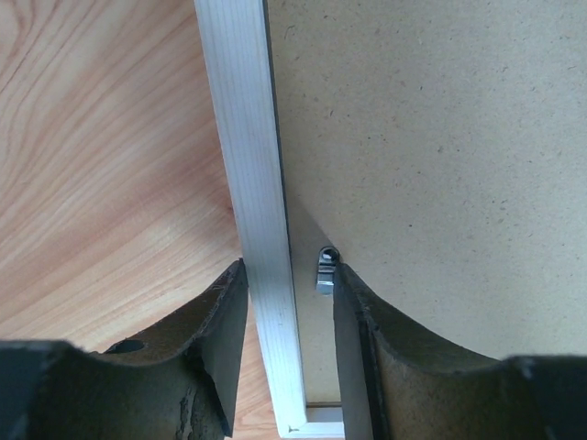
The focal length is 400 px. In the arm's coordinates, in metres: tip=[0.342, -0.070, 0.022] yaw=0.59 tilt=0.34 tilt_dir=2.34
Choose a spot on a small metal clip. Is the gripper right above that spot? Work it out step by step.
Small metal clip: pixel (328, 252)
Spot straight below the gripper: (290, 270)
Gap right in the picture ~ 0.014 m
Gap up in the picture ~ 0.004 m
Picture right, in the arm's axes = (cos(yaw), sin(yaw)) = (cos(0.59), sin(0.59)) = (0.831, 0.556)
Picture up, in the arm's axes = (-sin(yaw), cos(yaw)) = (-0.556, 0.831)
Move = gap right * picture right + gap up * picture up = 0.014 * (0.831, 0.556) + 0.004 * (-0.556, 0.831) = (0.009, 0.011) m
Target = tip + move = (0.342, -0.070) + (0.009, 0.011) = (0.351, -0.059) m
Length of the move = sqrt(0.009**2 + 0.011**2) = 0.014 m
Lined up (within 0.02 m)? 0.014 < 0.02, so yes
